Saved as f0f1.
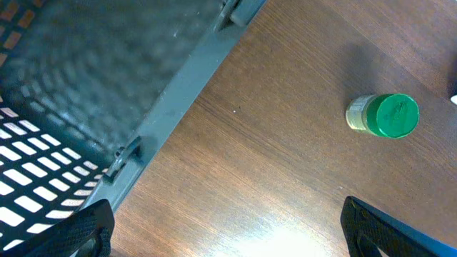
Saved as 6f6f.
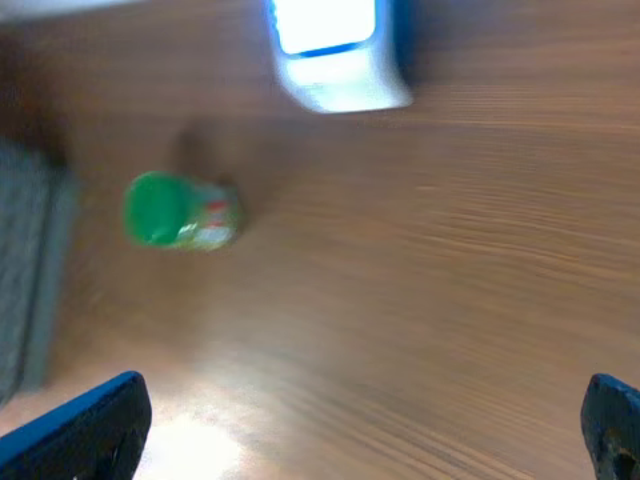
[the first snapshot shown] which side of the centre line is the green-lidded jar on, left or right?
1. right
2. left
1
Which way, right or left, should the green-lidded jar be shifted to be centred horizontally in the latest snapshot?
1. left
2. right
2
